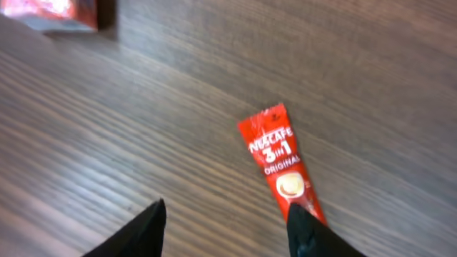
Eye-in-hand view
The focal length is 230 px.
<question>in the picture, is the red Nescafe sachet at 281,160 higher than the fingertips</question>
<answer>Yes.</answer>
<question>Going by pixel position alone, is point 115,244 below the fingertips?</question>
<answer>Yes.</answer>
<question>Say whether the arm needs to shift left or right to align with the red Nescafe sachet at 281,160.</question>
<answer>Right.</answer>
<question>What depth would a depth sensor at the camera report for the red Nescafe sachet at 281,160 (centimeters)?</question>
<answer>15.0 cm.</answer>
